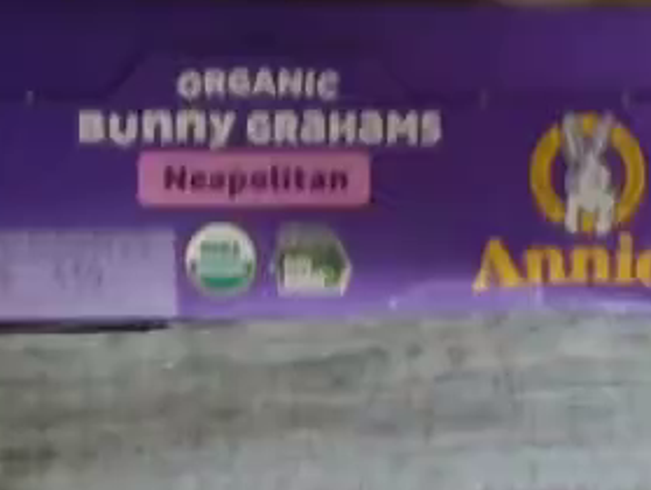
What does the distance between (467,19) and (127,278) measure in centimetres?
5.8

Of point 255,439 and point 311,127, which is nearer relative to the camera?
point 311,127

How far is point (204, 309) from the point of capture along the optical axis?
0.644 feet

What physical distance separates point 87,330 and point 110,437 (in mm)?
37

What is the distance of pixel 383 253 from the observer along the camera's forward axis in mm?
191

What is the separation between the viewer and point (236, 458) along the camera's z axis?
474 mm

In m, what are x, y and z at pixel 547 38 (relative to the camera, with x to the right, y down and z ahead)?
(0.030, -0.028, 0.190)

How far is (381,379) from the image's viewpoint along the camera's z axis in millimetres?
467

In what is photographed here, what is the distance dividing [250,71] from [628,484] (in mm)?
298

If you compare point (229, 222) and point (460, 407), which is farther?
point (460, 407)

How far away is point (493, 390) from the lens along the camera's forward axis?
1.511ft

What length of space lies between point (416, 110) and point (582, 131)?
2.3cm

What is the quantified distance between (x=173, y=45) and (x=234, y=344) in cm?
28.7

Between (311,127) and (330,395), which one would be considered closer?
(311,127)

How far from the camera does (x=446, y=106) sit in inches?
7.49

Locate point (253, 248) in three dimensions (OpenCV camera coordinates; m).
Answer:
(-0.010, 0.000, 0.194)

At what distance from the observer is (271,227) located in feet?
0.63

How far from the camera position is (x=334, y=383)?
0.47 m

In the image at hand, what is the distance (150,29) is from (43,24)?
0.01 m

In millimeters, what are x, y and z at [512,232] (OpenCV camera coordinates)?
(25, -2, 188)

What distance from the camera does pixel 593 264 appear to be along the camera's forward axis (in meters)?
0.19
